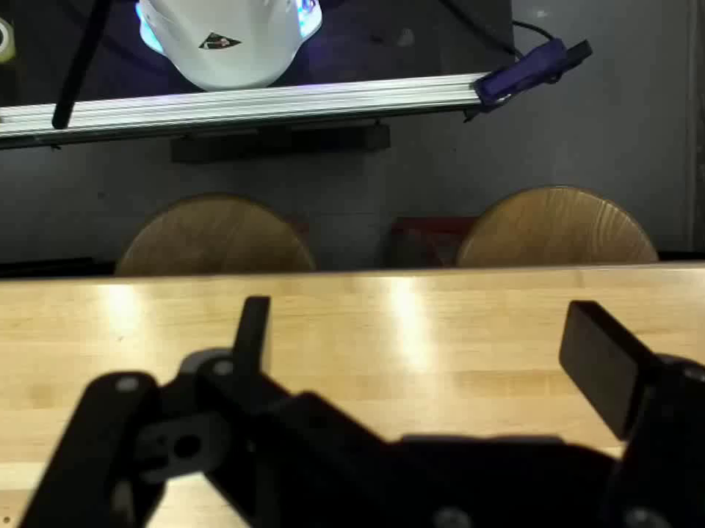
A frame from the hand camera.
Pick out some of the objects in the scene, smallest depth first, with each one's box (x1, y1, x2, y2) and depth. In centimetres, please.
1. round wooden stool: [116, 195, 314, 276], 88.1 cm
2. round wooden stool: [457, 187, 658, 268], 89.0 cm

